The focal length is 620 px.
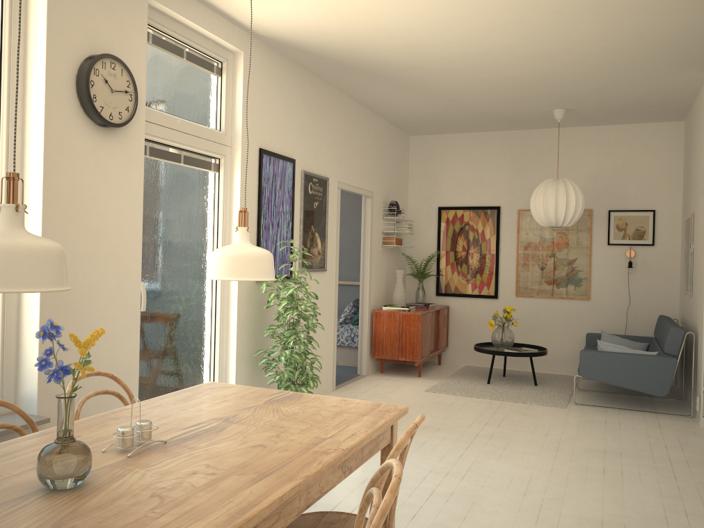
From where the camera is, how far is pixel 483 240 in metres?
7.63

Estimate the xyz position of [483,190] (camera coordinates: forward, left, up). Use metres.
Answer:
(7.64, -1.63, 0.91)

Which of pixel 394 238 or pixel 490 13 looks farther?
pixel 394 238

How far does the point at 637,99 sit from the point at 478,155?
209 centimetres

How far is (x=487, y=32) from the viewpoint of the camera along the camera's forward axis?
14.1ft

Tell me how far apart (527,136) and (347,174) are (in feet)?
8.51

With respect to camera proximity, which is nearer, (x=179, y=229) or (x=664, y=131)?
(x=179, y=229)

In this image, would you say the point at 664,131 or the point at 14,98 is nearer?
the point at 14,98

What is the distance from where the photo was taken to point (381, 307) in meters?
7.20

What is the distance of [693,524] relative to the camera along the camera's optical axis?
313 cm

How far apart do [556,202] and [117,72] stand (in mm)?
4458

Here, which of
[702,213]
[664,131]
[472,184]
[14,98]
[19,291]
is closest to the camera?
[19,291]

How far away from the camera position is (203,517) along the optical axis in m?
1.28

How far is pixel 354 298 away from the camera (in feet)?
27.3

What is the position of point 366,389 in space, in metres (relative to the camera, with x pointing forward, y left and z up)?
(6.10, -0.15, -1.24)

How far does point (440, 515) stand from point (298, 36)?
332 cm

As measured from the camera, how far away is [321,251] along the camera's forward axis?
5617 mm

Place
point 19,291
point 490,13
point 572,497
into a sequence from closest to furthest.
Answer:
point 19,291
point 572,497
point 490,13

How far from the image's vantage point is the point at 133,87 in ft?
10.8

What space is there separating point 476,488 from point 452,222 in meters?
4.64

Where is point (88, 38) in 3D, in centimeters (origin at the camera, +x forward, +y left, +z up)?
(309, 133, 114)

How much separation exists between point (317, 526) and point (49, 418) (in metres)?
1.52

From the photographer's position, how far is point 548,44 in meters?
4.51
